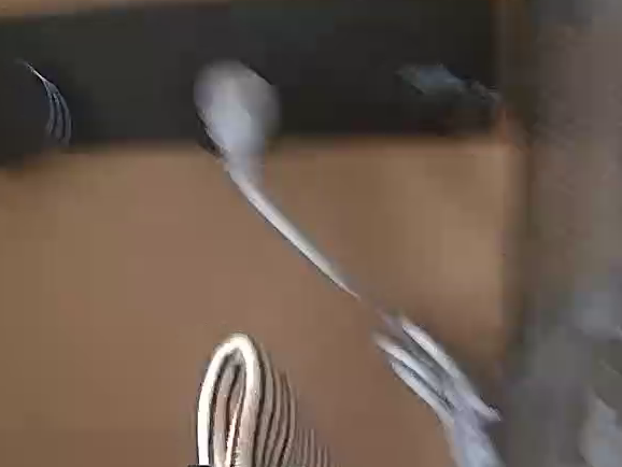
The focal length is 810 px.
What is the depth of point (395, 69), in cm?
39.9
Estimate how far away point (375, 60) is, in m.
0.398
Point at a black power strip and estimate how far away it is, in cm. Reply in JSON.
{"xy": [101, 88], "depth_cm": 41.3}
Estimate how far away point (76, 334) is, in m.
0.474
